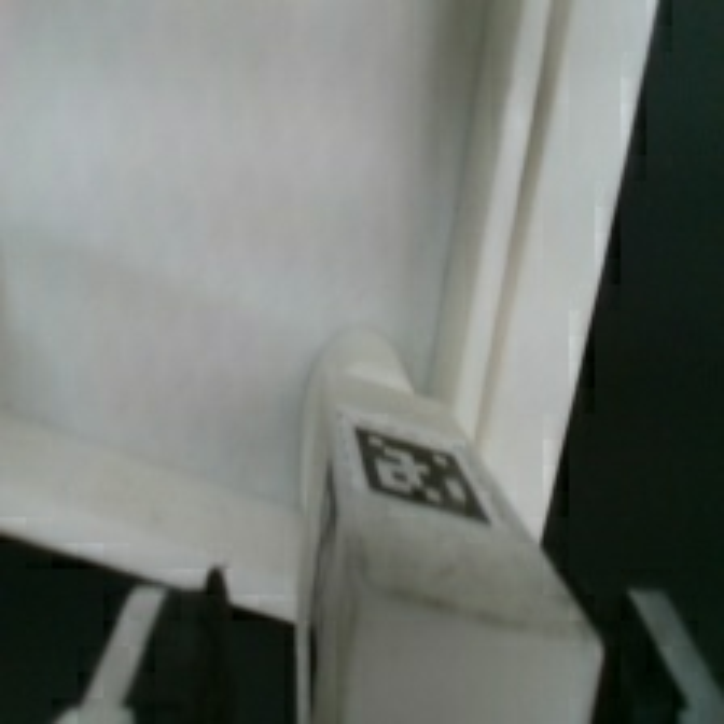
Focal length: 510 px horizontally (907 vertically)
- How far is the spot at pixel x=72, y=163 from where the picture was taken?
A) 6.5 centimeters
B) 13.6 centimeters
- B
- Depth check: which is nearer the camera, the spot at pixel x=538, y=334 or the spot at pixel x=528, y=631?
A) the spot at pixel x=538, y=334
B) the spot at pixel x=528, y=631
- B
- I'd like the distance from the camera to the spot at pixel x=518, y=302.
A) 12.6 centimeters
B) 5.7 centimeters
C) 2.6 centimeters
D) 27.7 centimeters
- A
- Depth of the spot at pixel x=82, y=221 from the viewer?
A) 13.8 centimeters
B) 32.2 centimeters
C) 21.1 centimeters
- A
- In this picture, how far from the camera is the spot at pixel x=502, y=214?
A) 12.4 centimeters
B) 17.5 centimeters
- A
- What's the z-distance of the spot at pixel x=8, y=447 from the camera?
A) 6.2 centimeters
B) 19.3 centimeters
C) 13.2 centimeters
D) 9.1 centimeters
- C
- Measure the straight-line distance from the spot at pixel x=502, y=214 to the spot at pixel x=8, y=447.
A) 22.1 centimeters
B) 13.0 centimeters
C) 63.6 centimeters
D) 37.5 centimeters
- B
